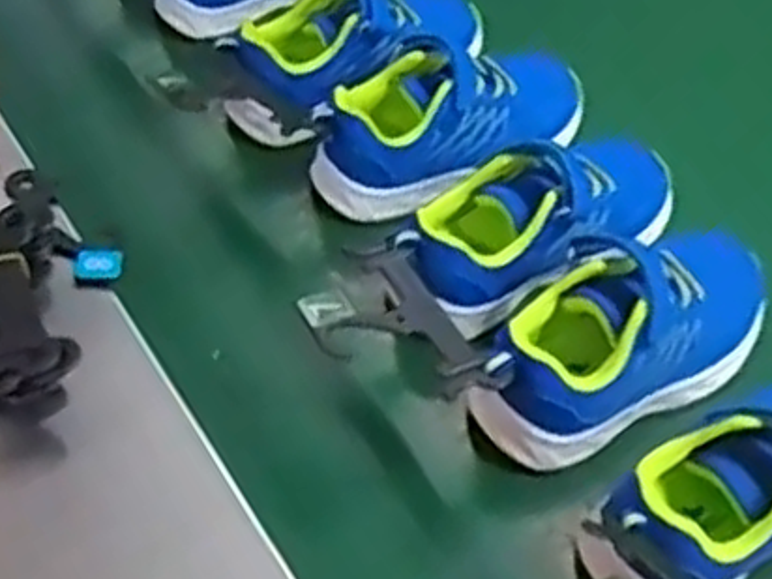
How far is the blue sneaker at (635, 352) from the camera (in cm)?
57.4
